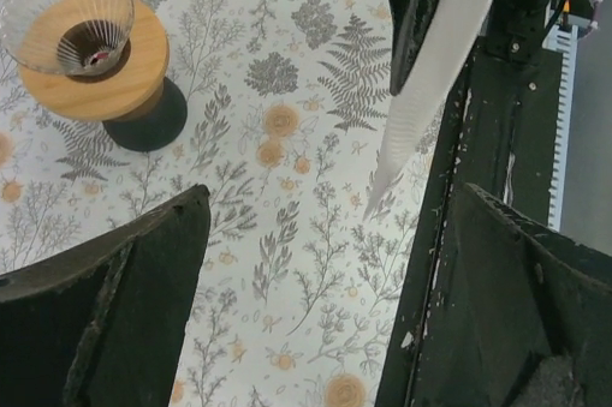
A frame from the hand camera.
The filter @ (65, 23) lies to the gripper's left.
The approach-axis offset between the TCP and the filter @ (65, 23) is 24.0 centimetres.
